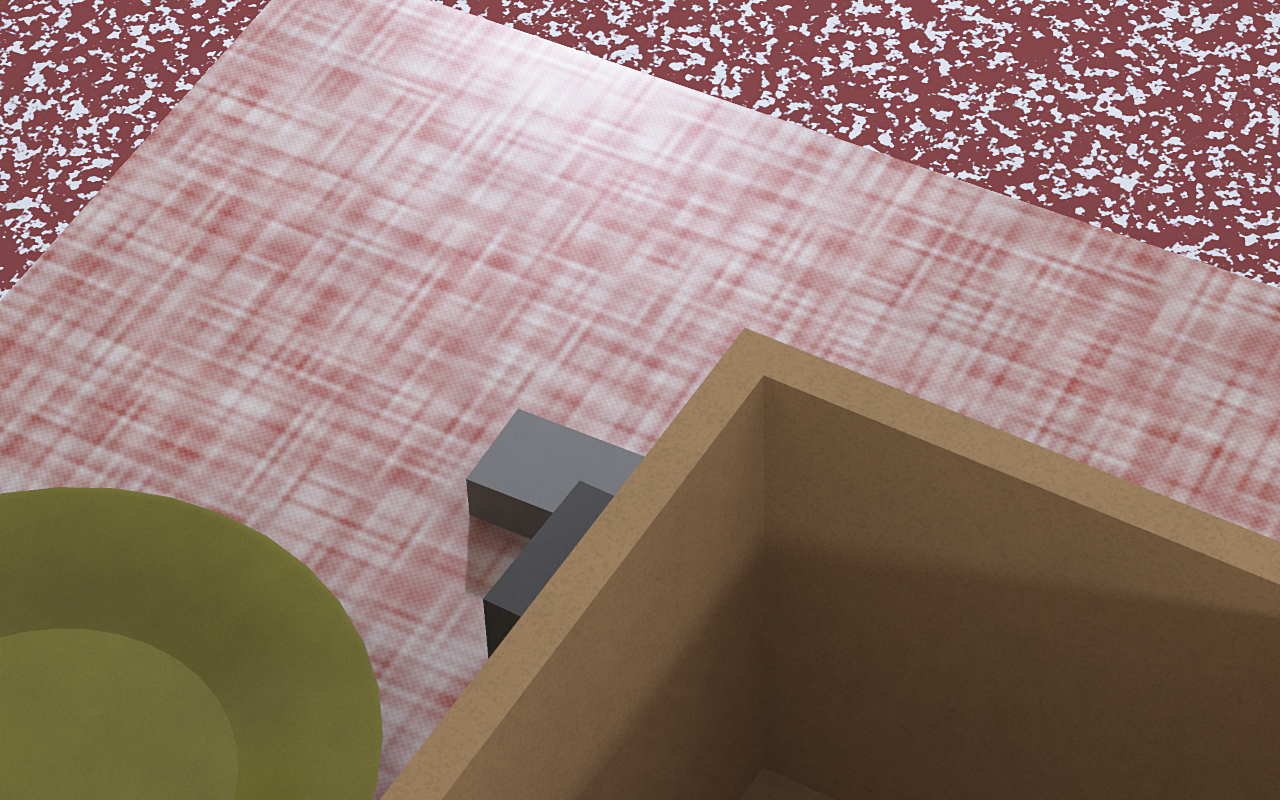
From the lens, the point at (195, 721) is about 103.5 cm away.
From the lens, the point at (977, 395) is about 112.1 cm away.
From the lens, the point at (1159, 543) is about 86.0 cm away.
